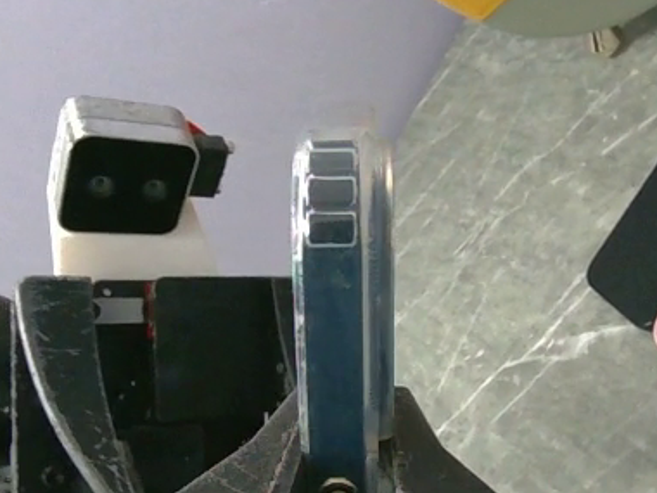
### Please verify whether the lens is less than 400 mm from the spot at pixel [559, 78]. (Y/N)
N

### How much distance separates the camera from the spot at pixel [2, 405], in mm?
300 mm from the camera.

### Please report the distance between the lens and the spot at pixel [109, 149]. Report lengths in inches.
It's roughly 9.9 in from the lens.

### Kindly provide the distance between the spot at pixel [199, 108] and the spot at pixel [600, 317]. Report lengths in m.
Close to 0.460 m.

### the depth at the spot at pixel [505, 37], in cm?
About 65.9 cm.

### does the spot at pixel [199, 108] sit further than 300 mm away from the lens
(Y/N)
Y

